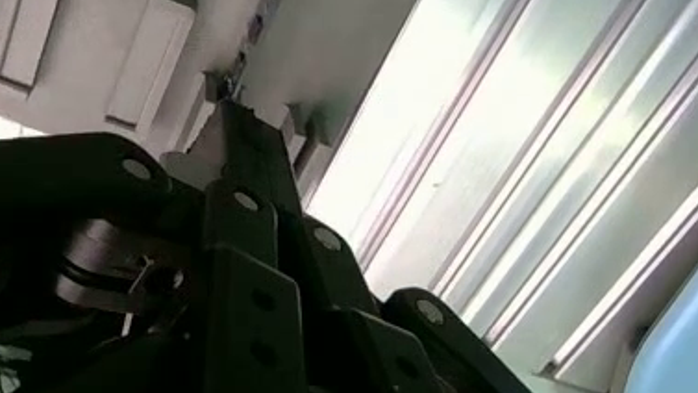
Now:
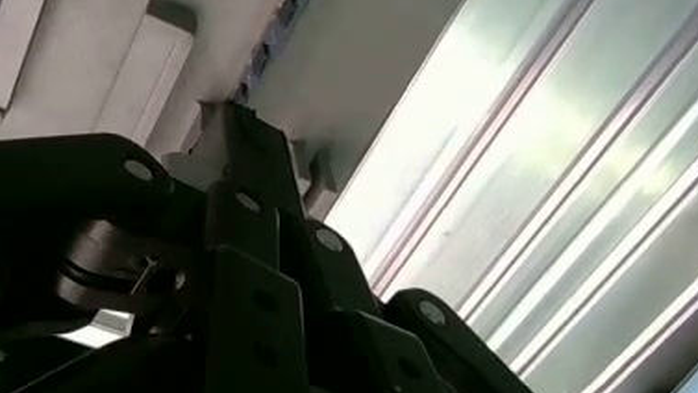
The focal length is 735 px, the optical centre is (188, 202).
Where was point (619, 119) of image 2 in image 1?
[585, 73]
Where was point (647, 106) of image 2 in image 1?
[609, 59]
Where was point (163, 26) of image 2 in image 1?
[168, 5]
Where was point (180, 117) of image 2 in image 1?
[186, 89]
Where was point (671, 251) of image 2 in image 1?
[644, 192]
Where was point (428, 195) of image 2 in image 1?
[416, 150]
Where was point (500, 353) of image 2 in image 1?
[494, 298]
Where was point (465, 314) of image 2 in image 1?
[458, 262]
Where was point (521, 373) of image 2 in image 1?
[515, 317]
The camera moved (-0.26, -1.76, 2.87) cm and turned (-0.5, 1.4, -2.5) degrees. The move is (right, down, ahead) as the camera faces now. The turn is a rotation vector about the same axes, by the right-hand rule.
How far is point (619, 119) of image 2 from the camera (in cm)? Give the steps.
In image 1: (585, 73)
Lens distortion: small
Corrected for the turn = (585, 73) rotated by (0.5, -1.4, 2.5) degrees = (568, 85)
Parallax in x = 568 − 619 = -51 px
Pixels from centre = 568 − 188 = 380 px
Depth = (focal length × move right − pixels from centre × move ahead) / parallax = (735 × (-0.26) − 380 × 2.87) / (-51) = (-191.1 − 1090.6) / (-51) = -1281.7 / (-51) = 25.1 cm
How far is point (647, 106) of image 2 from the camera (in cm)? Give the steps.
In image 1: (609, 59)
Lens distortion: small
Corrected for the turn = (609, 59) rotated by (0.5, -1.4, 2.5) degrees = (592, 72)
Parallax in x = 592 − 647 = -55 px
Pixels from centre = 592 − 188 = 404 px
Depth = (focal length × move right − pixels from centre × move ahead) / parallax = (735 × (-0.26) − 404 × 2.87) / (-55) = (-191.1 − 1159.48) / (-55) = -1350.58 / (-55) = 24.6 cm
